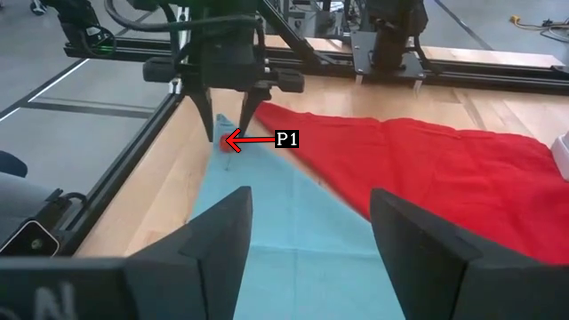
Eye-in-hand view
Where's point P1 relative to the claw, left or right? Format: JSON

{"value": "left"}

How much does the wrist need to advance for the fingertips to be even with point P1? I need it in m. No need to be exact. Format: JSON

{"value_m": 0.26}

